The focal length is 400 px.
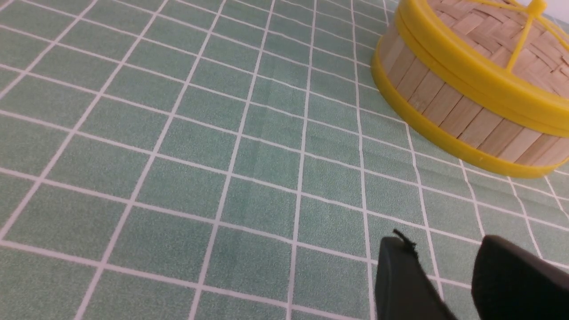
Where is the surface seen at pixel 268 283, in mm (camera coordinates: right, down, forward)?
(-10, 63, 213)

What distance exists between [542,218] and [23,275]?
1.180 feet

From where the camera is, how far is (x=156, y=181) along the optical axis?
0.235 metres

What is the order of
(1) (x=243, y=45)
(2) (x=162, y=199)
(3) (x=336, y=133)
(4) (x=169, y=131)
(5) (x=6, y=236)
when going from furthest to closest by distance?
(1) (x=243, y=45) → (3) (x=336, y=133) → (4) (x=169, y=131) → (2) (x=162, y=199) → (5) (x=6, y=236)

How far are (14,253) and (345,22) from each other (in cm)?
39.7

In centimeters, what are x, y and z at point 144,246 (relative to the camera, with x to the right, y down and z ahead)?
(-7.3, 4.2, 20.5)

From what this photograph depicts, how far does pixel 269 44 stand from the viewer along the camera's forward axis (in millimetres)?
380

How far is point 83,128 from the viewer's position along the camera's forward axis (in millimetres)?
244

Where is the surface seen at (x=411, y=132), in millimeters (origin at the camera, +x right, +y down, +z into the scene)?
(110, -29, 355)

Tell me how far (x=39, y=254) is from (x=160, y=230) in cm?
5.5

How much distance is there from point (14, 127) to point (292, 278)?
0.179m

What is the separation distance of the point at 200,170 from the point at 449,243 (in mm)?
175

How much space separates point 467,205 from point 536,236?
59 mm

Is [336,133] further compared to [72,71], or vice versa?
[336,133]

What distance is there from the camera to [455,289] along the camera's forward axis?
0.251 metres

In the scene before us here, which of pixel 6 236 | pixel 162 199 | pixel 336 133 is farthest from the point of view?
pixel 336 133

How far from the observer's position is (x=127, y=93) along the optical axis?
276 millimetres

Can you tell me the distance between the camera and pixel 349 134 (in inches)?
12.73

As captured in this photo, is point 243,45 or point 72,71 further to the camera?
point 243,45

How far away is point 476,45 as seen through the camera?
12.49 inches

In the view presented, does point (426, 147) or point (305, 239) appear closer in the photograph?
point (305, 239)

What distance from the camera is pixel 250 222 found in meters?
0.236

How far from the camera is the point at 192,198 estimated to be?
0.235 meters
